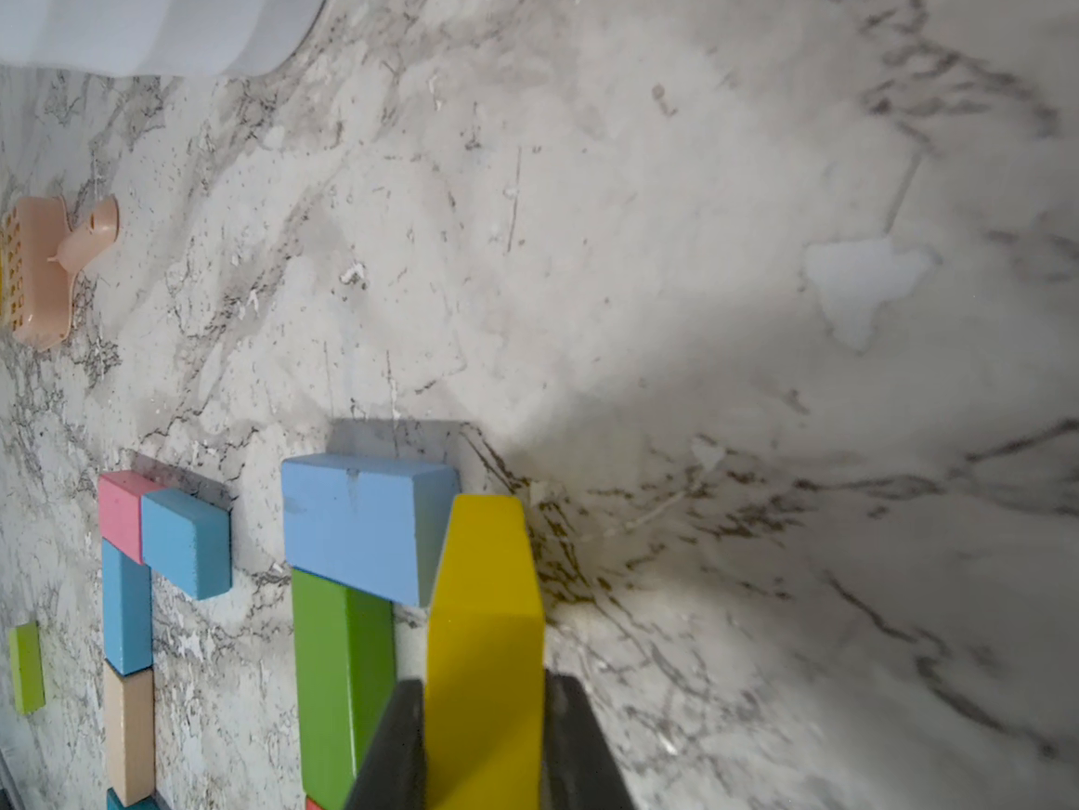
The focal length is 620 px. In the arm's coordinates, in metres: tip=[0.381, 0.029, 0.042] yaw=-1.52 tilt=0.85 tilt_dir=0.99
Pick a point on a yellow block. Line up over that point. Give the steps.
Yellow block: pixel (483, 659)
Where the gripper would land: (605, 638)
Gap right in the image ≈ 0.009 m (measured parallel to the ground, though from here the point appears left of the landing spot)
Gap up in the image ≈ 0.014 m (measured parallel to the ground, though from here the point appears below the landing spot)
Image right, in the arm's axes = (cos(yaw), sin(yaw)) = (cos(-1.52), sin(-1.52)) = (0.051, -0.999)
Image up, in the arm's axes = (-sin(yaw), cos(yaw)) = (0.999, 0.051)
Move = gap right × image right + gap up × image up = 0.009 × (0.051, -0.999) + 0.014 × (0.999, 0.051) = (0.014, -0.008) m
New position = tip + move = (0.381, 0.029) + (0.014, -0.008) = (0.395, 0.021) m
Distance to move = √(0.014² + (-0.008)²) = 0.016 m
Already lined up (within 0.02 m)? 0.016 < 0.02, so yes
